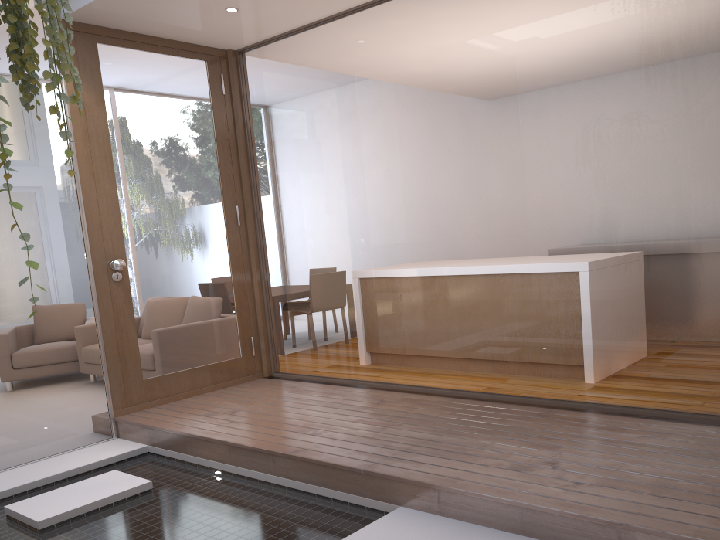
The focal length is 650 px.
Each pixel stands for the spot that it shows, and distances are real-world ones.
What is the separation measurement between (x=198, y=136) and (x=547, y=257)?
285 centimetres

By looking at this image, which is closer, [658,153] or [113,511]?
[658,153]

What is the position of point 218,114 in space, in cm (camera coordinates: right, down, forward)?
(-100, -112, 523)

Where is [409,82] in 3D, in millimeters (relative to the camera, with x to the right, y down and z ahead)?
(287, -1135, 4062)

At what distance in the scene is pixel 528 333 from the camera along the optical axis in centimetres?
357

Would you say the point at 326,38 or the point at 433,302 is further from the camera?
the point at 326,38

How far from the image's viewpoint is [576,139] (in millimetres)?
3235

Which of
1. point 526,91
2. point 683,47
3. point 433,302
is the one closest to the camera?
point 683,47

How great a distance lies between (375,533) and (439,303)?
1736mm

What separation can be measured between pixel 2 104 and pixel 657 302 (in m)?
3.83

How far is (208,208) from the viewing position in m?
5.17

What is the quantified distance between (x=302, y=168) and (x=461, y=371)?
1.91m

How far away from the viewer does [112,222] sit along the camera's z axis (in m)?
4.73

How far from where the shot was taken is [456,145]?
12.6 ft

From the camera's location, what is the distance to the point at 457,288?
12.9ft

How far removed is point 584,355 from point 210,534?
1936mm

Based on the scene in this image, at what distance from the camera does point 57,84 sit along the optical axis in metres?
1.76

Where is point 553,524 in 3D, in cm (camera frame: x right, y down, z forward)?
(70, 92, 221)

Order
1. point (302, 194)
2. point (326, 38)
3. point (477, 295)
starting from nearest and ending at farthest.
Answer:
1. point (477, 295)
2. point (326, 38)
3. point (302, 194)

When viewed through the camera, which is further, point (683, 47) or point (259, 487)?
point (259, 487)

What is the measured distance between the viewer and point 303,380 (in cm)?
520

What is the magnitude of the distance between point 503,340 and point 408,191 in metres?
1.14

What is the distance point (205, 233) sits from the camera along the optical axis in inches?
203
